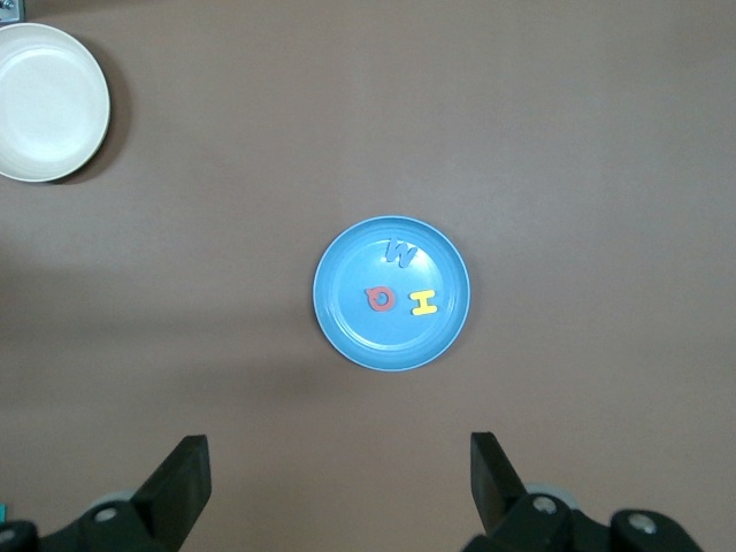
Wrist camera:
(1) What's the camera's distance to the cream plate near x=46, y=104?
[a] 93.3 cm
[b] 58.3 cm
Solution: b
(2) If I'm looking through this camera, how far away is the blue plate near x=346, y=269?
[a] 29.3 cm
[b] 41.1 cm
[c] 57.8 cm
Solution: c
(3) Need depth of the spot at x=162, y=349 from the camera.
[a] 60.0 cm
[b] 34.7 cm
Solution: a
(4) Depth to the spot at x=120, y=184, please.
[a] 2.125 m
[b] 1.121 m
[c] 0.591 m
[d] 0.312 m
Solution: c
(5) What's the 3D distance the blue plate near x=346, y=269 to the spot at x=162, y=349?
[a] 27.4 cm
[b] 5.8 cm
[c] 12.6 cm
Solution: a
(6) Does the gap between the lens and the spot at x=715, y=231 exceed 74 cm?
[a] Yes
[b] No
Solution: b
